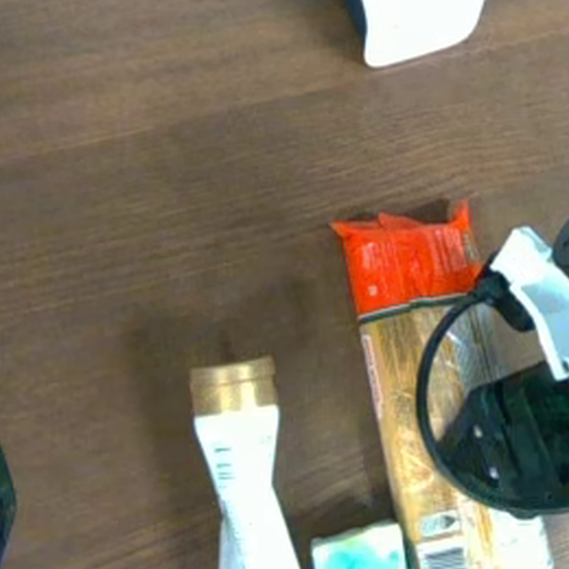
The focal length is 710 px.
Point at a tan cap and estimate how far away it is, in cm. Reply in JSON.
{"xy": [235, 388], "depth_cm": 38.8}
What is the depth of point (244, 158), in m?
0.485
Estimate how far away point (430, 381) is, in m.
0.418
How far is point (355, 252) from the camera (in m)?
0.453
